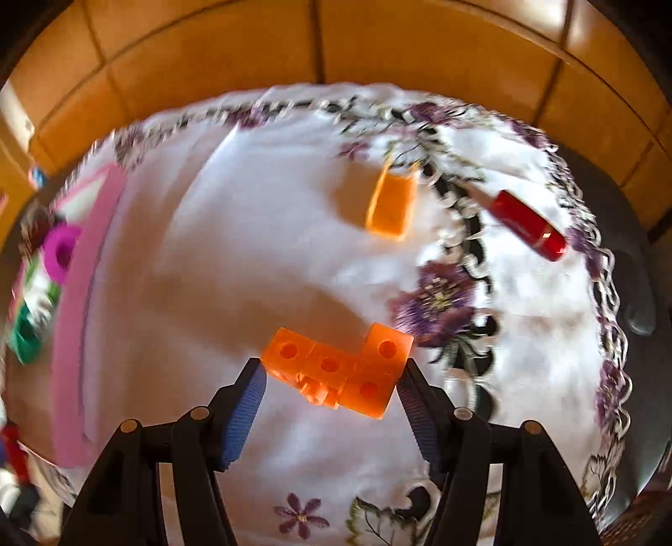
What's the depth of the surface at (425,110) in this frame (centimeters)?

I'd say 22.8 cm.

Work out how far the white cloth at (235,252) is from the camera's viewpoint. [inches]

Maybe 6.5 in.

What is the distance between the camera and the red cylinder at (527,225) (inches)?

5.9 in or so.

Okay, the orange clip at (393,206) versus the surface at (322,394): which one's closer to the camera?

The surface at (322,394) is closest.

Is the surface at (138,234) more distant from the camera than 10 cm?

Yes

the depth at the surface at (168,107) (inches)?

12.3 in, roughly.

